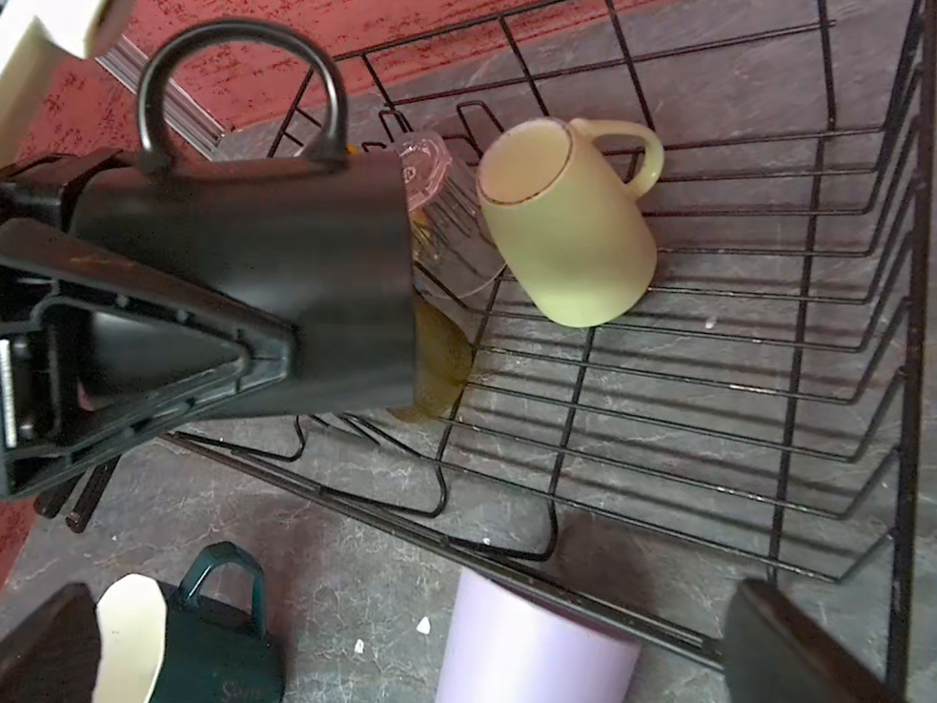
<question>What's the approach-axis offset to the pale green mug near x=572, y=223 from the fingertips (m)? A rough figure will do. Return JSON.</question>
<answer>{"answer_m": 0.25}</answer>
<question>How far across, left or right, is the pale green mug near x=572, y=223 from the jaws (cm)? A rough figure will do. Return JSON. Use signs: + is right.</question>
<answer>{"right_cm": 9}</answer>
